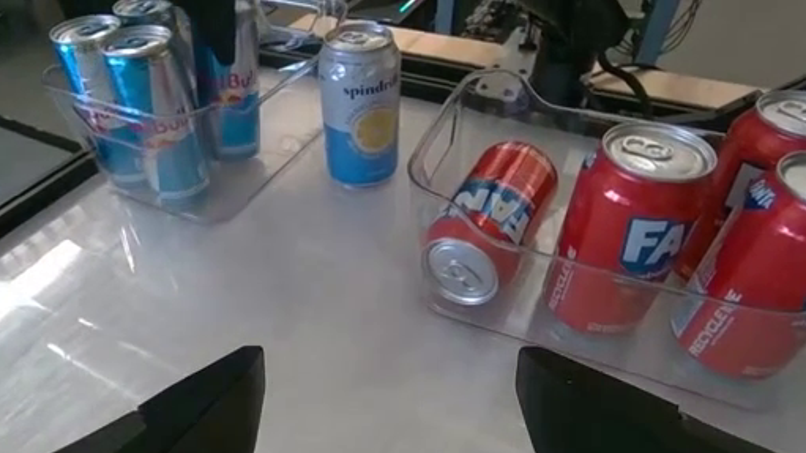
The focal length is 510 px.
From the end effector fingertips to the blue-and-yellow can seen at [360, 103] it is 13 inches.
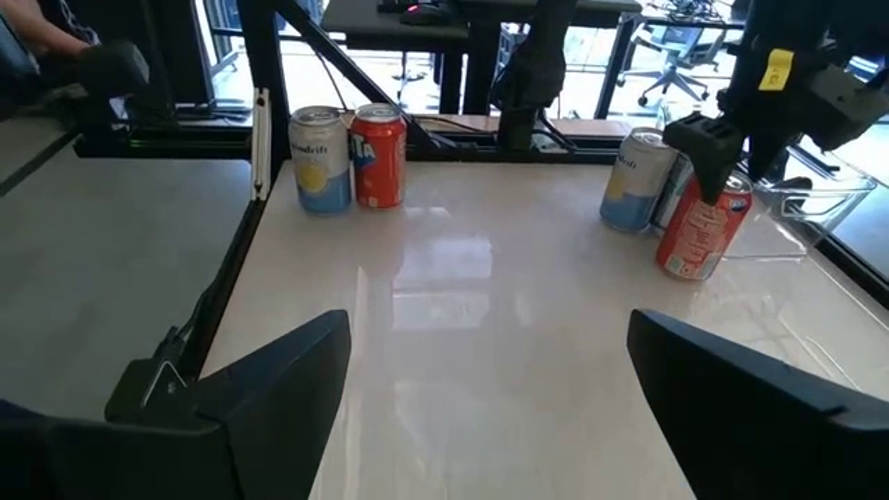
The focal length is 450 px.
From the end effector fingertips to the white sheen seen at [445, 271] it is 16 inches.
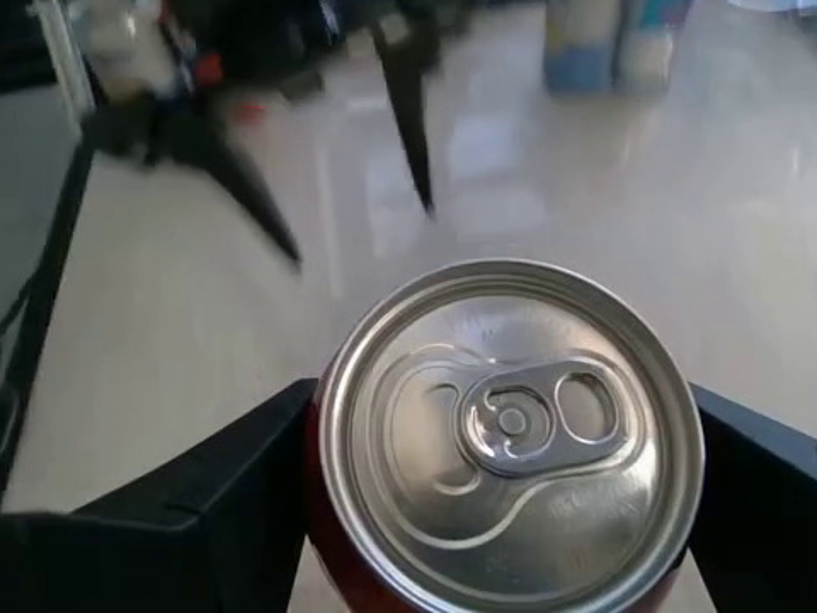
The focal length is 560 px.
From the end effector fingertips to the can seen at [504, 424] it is 1 inch.
